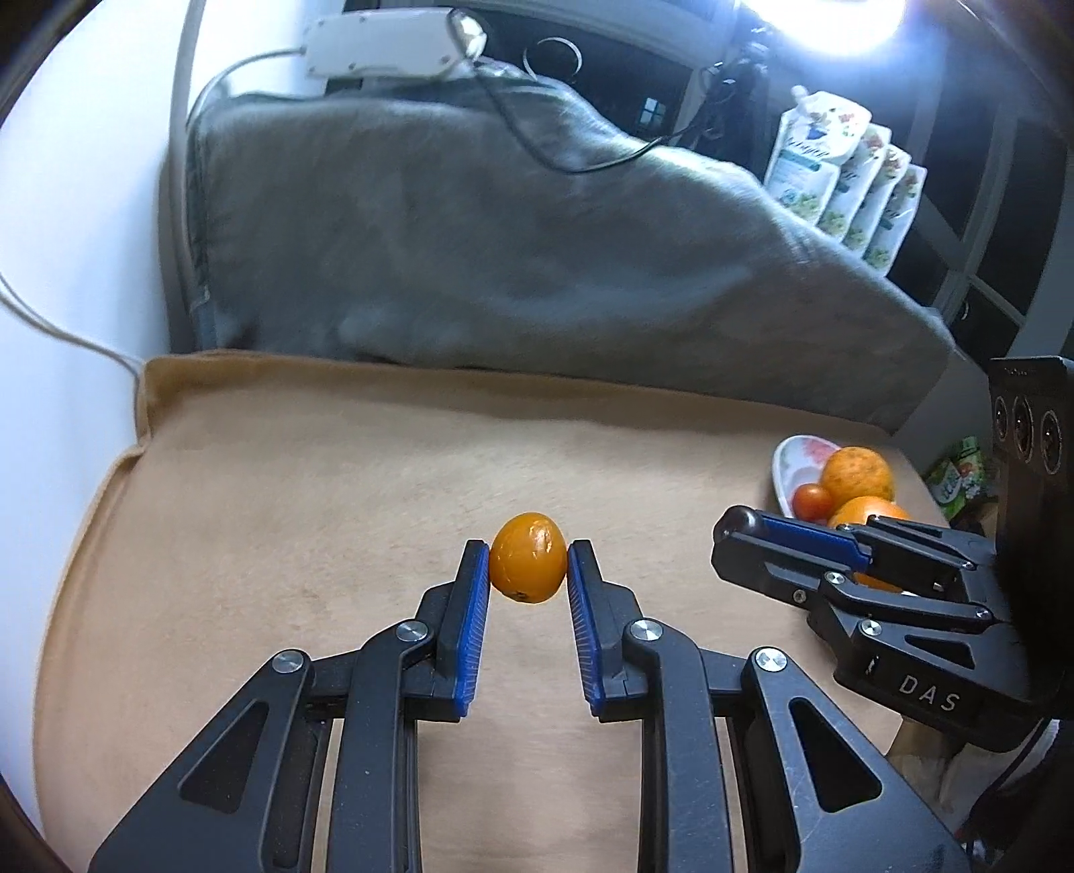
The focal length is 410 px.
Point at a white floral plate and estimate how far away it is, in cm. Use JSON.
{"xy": [799, 458], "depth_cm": 30.0}
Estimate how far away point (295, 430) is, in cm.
22.7
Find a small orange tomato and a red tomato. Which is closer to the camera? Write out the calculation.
Small orange tomato: at (527, 559), depth ≈ 11.3 cm
Red tomato: at (814, 504), depth ≈ 25.9 cm
Compare the depths: 11.3 < 25.9
Closer to the camera: small orange tomato
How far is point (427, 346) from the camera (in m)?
0.261
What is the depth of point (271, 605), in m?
0.155
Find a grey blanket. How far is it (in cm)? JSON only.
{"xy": [389, 222], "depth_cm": 21.2}
